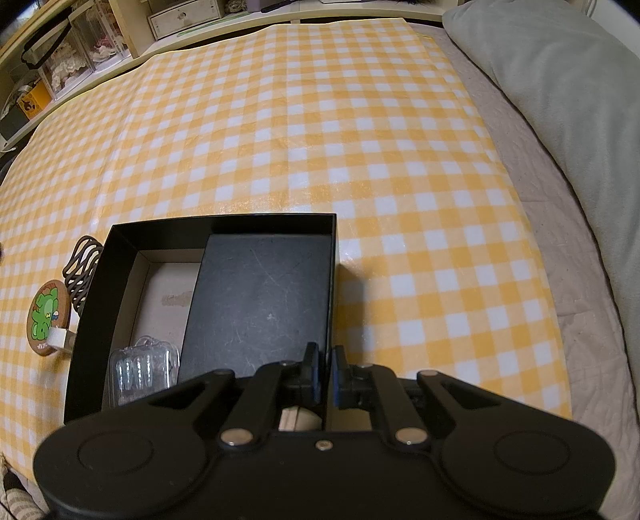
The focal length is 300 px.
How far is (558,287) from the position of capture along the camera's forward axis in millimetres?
226

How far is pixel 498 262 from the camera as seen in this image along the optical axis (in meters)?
0.237

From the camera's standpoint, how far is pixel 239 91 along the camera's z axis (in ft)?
1.149

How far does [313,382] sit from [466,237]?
214mm

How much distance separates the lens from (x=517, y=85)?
282 mm

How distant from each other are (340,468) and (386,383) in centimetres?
3.8

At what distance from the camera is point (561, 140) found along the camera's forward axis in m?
0.245

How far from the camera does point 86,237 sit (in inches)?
9.57

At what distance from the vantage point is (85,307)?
179 millimetres

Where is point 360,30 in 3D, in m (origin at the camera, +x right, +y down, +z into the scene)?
(0.061, -0.445, 0.393)

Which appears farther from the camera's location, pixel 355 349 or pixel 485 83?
pixel 485 83

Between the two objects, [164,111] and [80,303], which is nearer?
[80,303]

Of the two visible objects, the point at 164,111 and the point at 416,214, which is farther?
the point at 164,111

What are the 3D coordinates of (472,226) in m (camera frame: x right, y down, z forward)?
(0.136, -0.049, 0.251)

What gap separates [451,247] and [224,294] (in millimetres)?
190

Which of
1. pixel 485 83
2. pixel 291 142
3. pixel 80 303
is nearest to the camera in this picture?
pixel 80 303

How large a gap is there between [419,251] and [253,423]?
0.711 feet

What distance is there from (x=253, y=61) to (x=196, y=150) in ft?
0.665

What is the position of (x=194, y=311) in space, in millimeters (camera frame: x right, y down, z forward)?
(-90, 23, 187)

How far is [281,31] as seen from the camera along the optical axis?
398 millimetres

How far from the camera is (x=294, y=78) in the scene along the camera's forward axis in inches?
13.68

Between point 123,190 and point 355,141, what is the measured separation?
298mm

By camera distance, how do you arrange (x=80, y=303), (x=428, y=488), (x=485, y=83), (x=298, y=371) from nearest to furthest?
1. (x=428, y=488)
2. (x=298, y=371)
3. (x=80, y=303)
4. (x=485, y=83)
